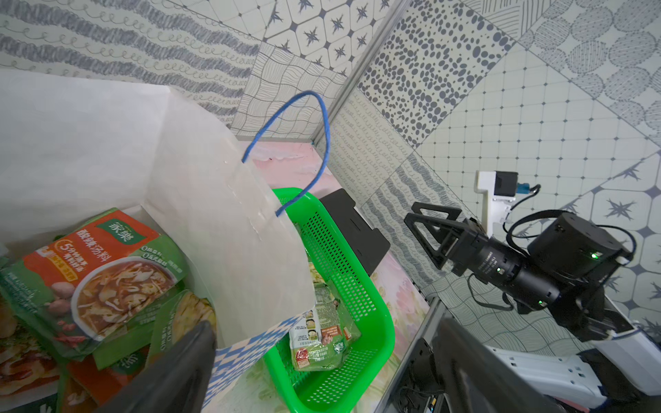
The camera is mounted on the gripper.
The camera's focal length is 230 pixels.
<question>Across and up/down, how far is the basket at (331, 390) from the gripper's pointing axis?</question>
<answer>0.9 cm right / 32.4 cm down</answer>
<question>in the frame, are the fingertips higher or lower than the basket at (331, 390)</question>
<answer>higher</answer>
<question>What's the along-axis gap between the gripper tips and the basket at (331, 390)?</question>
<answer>approx. 13.6 cm</answer>
